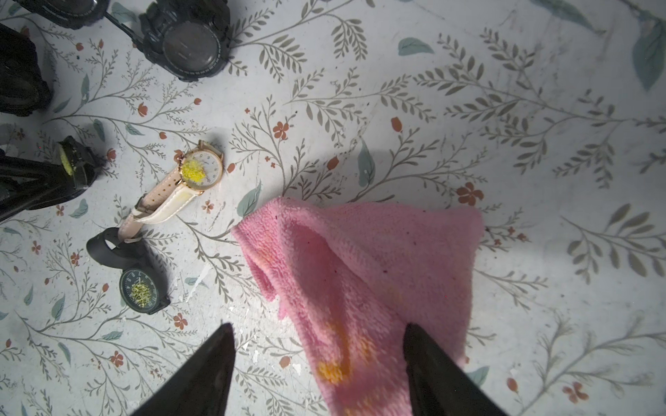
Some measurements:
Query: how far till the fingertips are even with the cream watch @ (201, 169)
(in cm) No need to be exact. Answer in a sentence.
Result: Depth-wise, along the approach, the cream watch @ (201, 169) lies in front of the fingers by 11 cm.
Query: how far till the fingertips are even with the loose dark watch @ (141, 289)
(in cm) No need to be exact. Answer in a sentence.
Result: Depth-wise, along the approach, the loose dark watch @ (141, 289) lies in front of the fingers by 9 cm.
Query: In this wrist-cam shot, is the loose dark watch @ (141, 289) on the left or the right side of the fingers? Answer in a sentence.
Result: Aligning the TCP with the loose dark watch @ (141, 289) requires a shift to the left.
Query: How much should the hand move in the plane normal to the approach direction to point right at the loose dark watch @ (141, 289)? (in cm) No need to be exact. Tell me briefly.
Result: It's 16 cm left and 7 cm down.
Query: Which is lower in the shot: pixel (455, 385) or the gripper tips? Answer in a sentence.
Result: Pixel (455, 385) is lower in the shot.
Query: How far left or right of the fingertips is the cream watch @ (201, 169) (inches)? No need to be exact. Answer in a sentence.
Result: I need to move sideways to line up with the cream watch @ (201, 169), and the move is 4 in left.
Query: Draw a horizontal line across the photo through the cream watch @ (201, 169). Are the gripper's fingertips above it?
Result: No.
